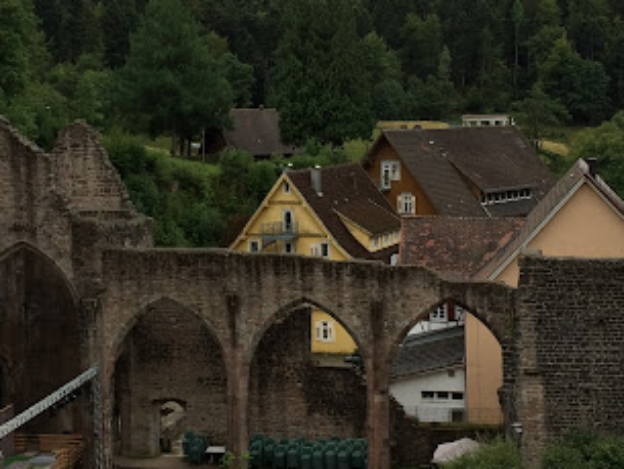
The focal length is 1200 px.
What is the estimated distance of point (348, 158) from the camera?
6858 cm

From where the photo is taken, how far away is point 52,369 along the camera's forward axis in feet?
115

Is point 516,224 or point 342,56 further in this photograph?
point 342,56

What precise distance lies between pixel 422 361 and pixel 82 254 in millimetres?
11306

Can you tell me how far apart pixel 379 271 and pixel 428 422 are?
5629 millimetres

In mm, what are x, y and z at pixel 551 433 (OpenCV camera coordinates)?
(5251, 4350, 26629)

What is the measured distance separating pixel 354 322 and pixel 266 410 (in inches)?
171

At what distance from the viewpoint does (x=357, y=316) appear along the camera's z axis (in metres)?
29.1

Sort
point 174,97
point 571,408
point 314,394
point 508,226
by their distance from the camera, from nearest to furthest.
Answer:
point 571,408, point 314,394, point 508,226, point 174,97

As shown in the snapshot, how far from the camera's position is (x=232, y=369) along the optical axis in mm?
30227

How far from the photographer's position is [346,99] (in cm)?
7421

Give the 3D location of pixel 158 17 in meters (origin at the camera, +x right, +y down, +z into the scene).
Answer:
(-8.09, -11.44, 62.82)

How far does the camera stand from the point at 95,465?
30684mm

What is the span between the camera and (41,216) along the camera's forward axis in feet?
103

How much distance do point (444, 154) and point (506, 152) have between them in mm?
5270

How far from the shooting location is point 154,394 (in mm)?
33164

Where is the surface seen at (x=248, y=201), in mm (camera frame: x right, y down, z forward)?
(-3093, -1599, 58395)

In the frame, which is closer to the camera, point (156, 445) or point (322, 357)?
point (156, 445)

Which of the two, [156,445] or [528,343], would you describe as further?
[156,445]

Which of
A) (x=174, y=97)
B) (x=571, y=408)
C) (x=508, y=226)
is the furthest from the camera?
(x=174, y=97)

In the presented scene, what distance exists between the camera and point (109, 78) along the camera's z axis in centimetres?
6604

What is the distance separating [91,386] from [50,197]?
16.4 ft

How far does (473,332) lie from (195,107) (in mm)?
32564
